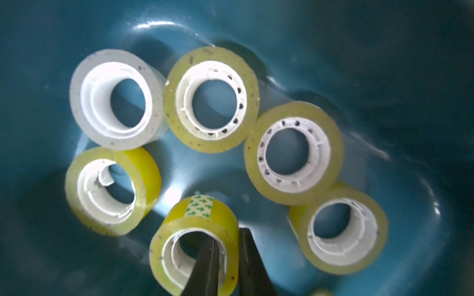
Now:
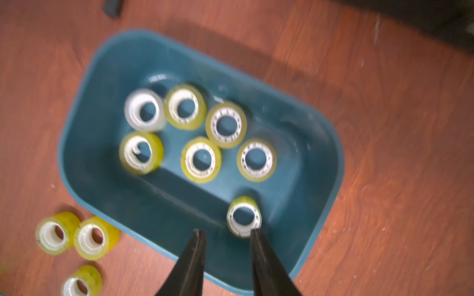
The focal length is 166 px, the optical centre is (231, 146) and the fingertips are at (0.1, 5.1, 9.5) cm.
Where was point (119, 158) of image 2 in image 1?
[67, 200]
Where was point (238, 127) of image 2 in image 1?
[314, 159]
